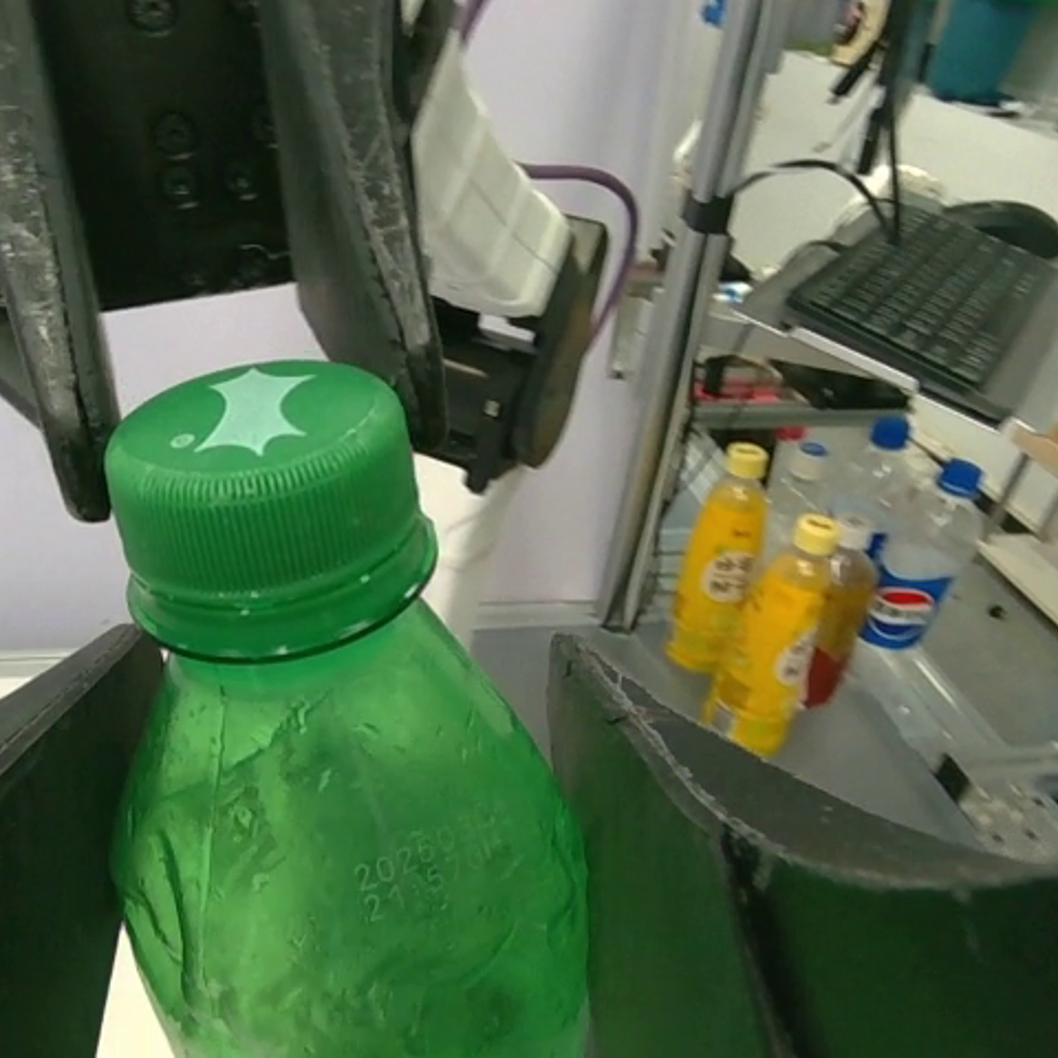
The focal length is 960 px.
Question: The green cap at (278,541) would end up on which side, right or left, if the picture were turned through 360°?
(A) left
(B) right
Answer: A

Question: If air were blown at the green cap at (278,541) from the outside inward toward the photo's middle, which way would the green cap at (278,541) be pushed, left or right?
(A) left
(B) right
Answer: B

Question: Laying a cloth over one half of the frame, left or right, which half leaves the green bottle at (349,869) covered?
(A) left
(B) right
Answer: A

